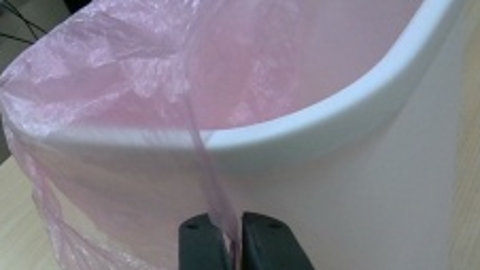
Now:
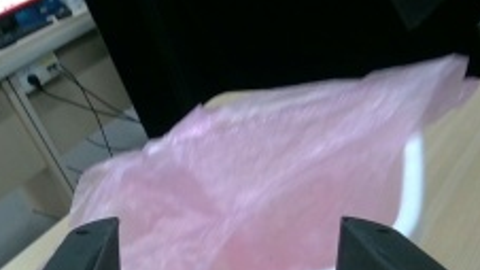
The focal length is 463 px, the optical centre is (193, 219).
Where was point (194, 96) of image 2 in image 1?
hidden
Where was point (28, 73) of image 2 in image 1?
out of view
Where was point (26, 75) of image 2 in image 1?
out of view
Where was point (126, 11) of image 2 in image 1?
out of view
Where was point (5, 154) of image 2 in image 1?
out of view
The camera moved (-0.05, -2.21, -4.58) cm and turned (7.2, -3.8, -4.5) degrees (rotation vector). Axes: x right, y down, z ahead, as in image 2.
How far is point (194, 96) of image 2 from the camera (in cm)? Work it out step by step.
Match in image 1: hidden, so can't triangulate
Estimated depth ≈ 157.9 cm
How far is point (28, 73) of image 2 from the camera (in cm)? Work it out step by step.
Match in image 1: out of view, so can't triangulate
Estimated depth ≈ 163.5 cm
